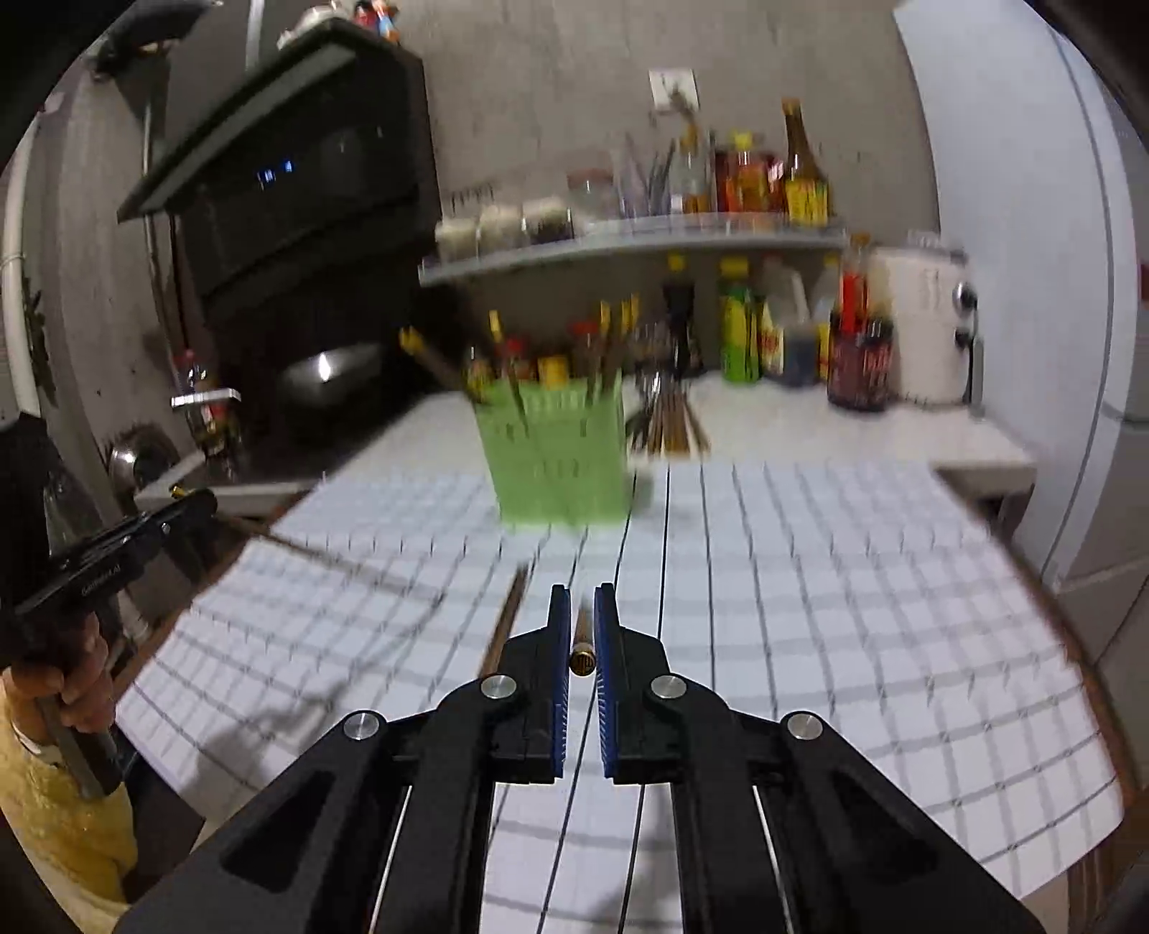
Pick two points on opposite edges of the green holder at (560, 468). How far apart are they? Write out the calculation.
Real size ≈ 14.0 cm
Edges: (486, 457), (625, 446)
Size in pixels = sqrt((625 - 486)^2 + (457 - 446)^2) = 139 px
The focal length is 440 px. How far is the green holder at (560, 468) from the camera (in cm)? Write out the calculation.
Distance = focal length * real size / size in pixels = 440 * 14.0 / 139 = 44.3 cm
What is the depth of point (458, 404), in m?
0.932
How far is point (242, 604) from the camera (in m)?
0.390
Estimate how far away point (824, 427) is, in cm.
59.3
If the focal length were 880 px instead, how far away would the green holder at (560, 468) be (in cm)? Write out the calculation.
Distance = focal length * real size / size in pixels = 880 * 14.0 / 139 = 88.6 cm
